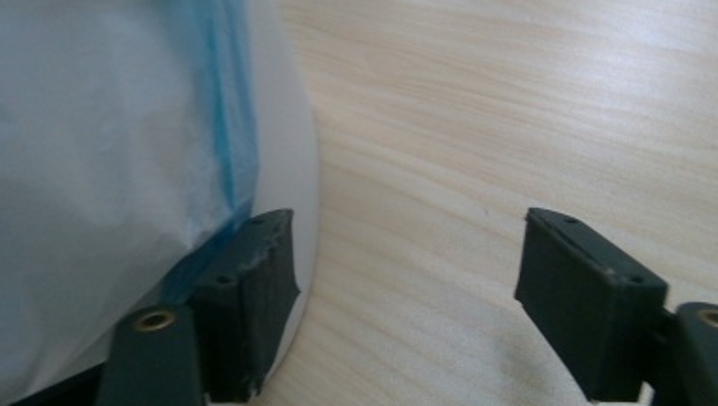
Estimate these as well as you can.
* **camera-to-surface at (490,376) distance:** 0.123 meters
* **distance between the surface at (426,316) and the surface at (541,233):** 0.059 meters
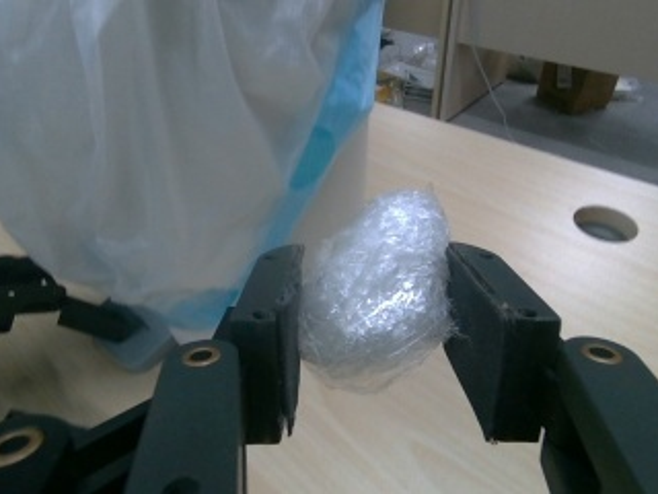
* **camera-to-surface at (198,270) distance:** 0.224 meters
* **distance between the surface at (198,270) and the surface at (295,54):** 0.112 meters
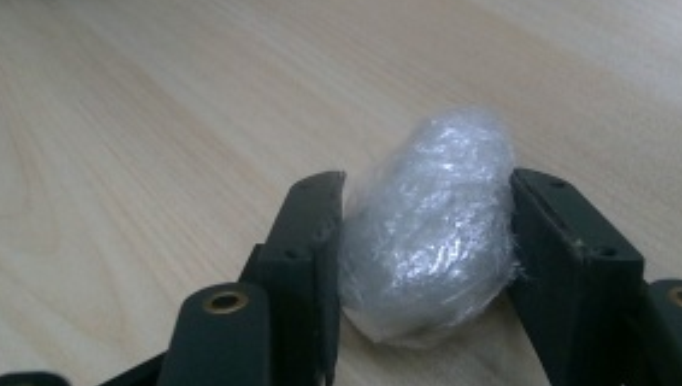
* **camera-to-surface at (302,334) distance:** 0.072 meters
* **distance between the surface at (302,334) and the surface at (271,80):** 0.093 meters
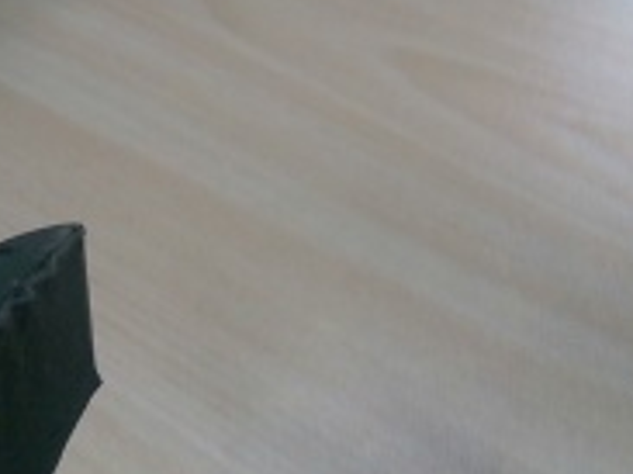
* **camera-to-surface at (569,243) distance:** 0.168 meters
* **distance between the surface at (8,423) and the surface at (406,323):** 0.099 meters
